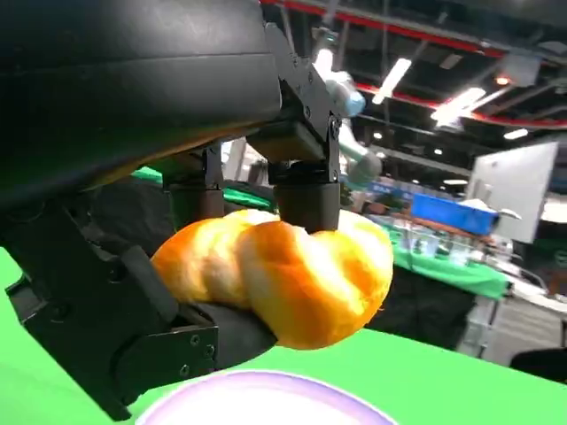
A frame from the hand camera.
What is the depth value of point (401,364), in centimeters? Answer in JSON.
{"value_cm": 43.4}

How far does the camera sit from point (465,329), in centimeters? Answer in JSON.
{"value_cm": 87.8}

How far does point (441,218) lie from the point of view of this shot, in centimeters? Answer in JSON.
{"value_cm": 101.4}

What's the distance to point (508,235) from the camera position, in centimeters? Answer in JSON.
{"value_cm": 120.6}

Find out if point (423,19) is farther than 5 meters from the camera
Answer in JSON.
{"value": false}

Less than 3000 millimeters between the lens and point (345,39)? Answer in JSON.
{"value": false}

